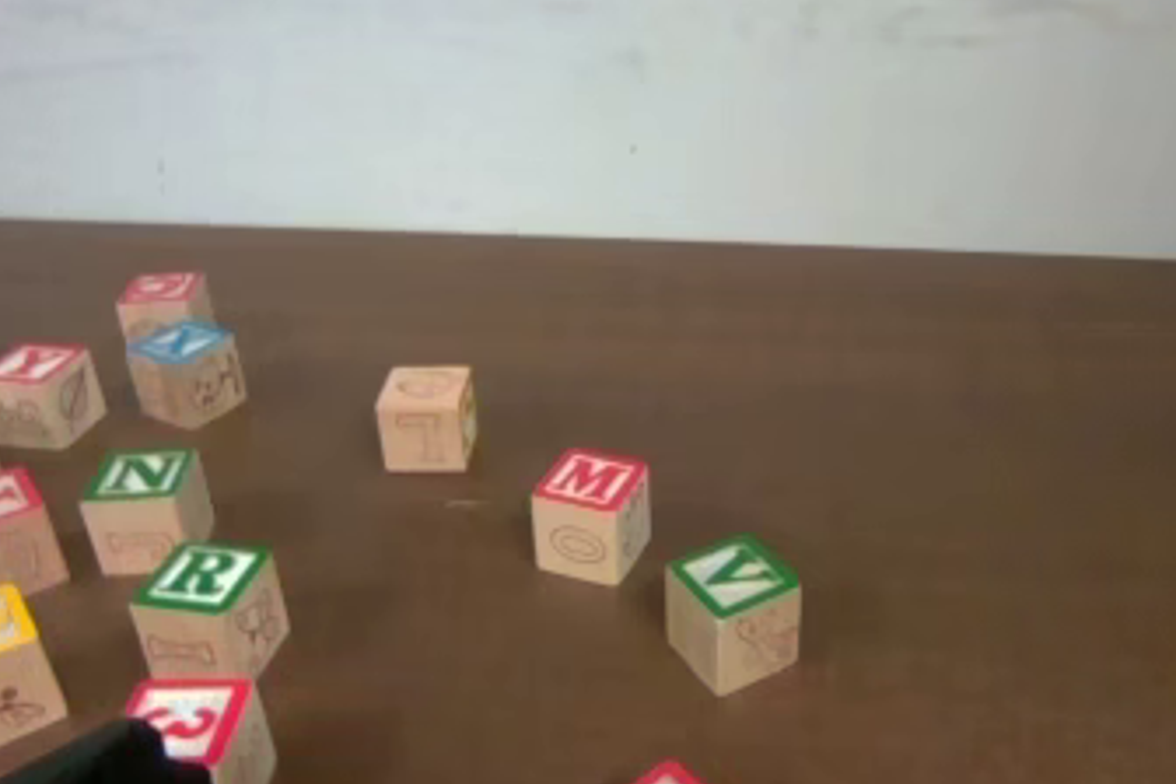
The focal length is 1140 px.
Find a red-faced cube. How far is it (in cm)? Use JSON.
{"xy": [36, 390], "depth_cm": 42.7}
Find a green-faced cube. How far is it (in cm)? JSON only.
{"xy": [729, 586], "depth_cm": 33.3}
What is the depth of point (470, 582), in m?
0.377
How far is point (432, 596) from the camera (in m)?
0.372
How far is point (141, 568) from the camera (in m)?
0.377
